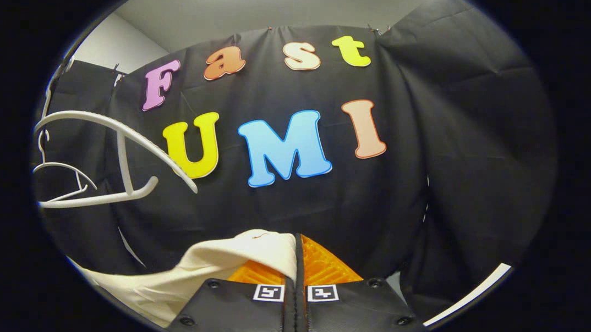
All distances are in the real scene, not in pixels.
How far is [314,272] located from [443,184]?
0.839 meters

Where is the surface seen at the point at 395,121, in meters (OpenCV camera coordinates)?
(0.495, -0.244, 0.746)

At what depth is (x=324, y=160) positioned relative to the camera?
718 millimetres

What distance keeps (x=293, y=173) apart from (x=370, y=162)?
1.153 feet

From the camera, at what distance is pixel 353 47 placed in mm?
740

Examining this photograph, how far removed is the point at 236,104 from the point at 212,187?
1.376 feet

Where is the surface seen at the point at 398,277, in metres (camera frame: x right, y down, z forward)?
(0.740, 0.922, 0.851)

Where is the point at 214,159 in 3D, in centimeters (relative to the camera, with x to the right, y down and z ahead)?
(-34.5, -2.9, 69.4)

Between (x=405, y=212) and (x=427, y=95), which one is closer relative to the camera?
(x=427, y=95)

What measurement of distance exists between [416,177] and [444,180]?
17.4cm

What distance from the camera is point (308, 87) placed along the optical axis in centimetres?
71.6

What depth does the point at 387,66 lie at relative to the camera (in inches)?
29.30

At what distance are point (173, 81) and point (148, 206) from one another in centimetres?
77.2

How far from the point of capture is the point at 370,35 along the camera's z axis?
763mm

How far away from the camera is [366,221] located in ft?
2.478

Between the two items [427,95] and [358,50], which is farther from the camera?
[358,50]

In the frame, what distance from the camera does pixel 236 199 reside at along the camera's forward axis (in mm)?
703

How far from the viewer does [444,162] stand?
58.1 cm

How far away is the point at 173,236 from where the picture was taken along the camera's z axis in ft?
2.226

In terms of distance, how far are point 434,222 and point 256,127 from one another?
1032mm
